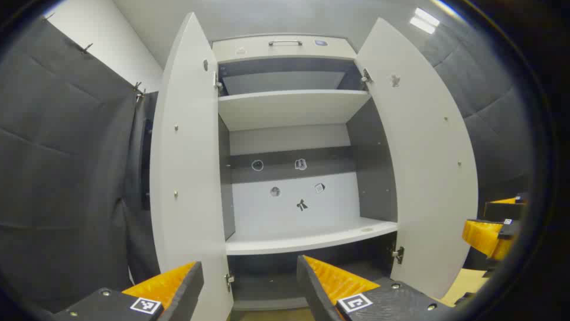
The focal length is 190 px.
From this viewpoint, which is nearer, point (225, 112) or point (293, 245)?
point (293, 245)

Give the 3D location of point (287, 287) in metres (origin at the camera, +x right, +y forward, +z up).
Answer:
(0.033, 0.487, -0.461)

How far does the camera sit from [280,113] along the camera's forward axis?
2.213 ft

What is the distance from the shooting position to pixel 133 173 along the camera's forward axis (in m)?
0.737

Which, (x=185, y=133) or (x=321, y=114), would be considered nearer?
(x=185, y=133)

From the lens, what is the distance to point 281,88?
78.3 centimetres

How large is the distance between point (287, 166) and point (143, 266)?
0.931m

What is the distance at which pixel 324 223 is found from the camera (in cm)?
71.5

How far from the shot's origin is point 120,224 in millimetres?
606

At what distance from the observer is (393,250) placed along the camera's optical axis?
45.4 cm

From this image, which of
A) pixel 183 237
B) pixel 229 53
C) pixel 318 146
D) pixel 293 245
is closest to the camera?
pixel 183 237

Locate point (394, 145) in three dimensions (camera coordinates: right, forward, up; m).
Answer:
(0.322, 0.486, 0.050)

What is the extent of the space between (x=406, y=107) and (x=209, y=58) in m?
0.563

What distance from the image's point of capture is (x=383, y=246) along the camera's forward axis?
20.24 inches

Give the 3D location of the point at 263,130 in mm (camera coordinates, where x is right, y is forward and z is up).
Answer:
(-84, 754, 139)

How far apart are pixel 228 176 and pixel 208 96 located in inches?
13.19

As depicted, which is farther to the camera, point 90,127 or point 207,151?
point 90,127

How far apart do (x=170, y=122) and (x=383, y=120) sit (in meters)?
0.560

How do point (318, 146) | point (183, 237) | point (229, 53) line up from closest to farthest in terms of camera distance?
point (183, 237)
point (229, 53)
point (318, 146)

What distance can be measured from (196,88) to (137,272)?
104.6 cm

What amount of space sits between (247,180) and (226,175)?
119 mm

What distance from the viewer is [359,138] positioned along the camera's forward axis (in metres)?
0.703

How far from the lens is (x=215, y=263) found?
0.319 metres
